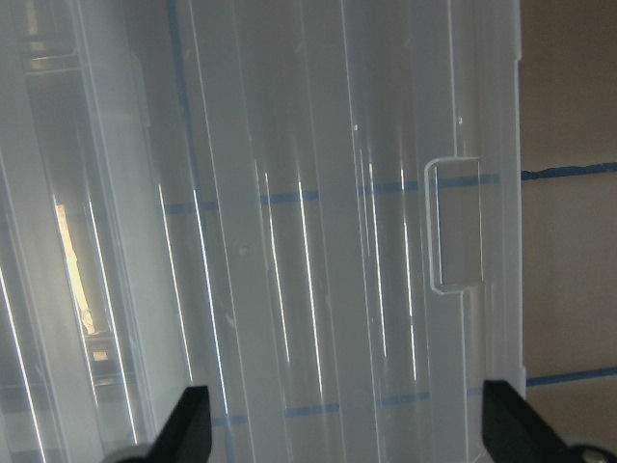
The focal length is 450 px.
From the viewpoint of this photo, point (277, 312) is 47.4 cm away.
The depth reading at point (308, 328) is 48.0 cm.
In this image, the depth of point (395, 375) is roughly 49.8 cm.
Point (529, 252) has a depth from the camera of 48.3 cm.
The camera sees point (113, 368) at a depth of 46.8 cm.
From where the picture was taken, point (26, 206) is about 43.1 cm away.
